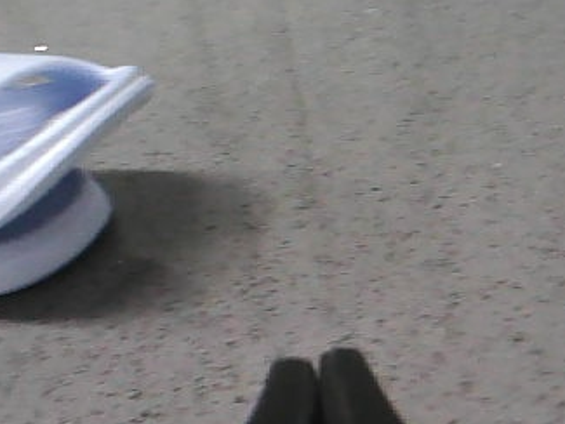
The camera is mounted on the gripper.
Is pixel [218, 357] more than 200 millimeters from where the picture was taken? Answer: Yes
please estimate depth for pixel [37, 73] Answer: 326 millimeters
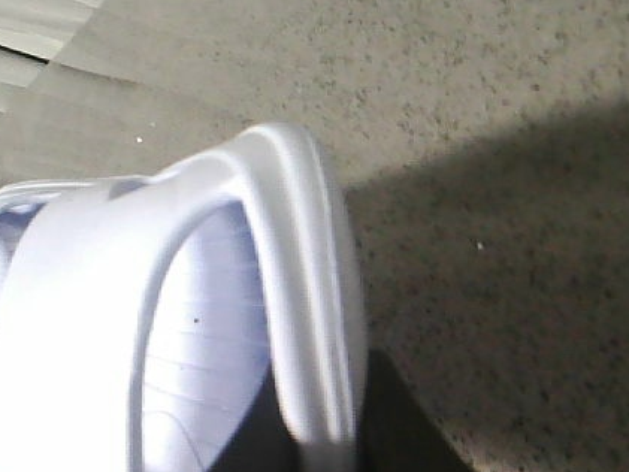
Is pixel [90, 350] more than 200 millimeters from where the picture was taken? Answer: No
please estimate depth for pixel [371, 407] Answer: 94 millimeters
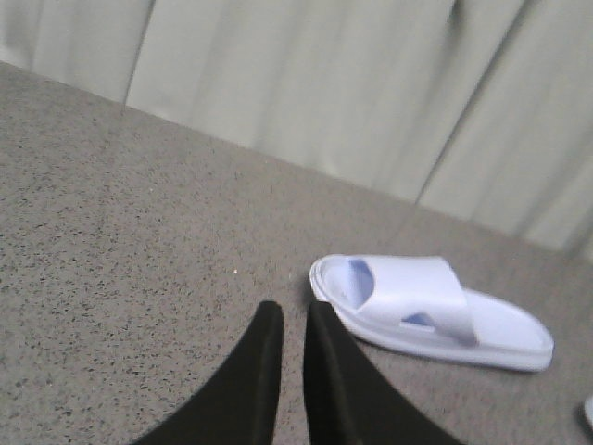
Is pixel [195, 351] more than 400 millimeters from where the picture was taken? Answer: No
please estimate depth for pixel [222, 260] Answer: 399 millimeters
